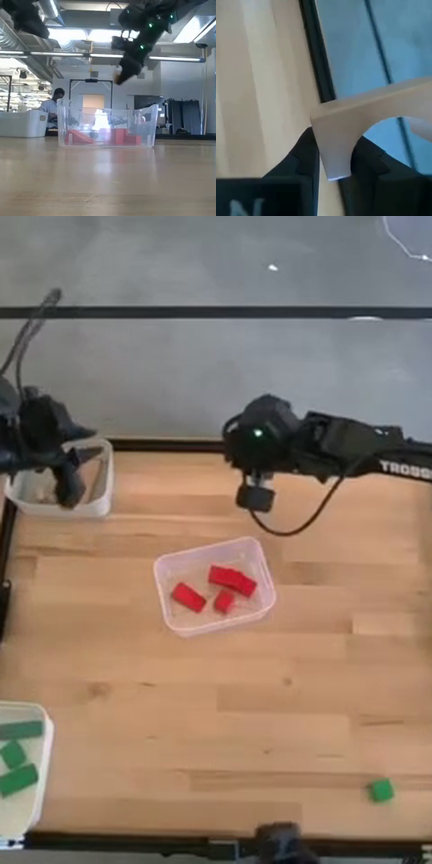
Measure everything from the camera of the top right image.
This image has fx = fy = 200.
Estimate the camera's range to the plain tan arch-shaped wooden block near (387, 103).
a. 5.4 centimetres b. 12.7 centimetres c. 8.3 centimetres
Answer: c.
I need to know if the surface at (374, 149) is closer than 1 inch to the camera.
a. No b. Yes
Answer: a.
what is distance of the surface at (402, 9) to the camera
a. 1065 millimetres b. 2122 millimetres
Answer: b.
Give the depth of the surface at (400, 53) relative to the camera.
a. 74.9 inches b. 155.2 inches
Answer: a.
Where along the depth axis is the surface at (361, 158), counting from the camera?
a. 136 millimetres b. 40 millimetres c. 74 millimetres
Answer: c.
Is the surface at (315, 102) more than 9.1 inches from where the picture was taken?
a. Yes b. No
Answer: a.
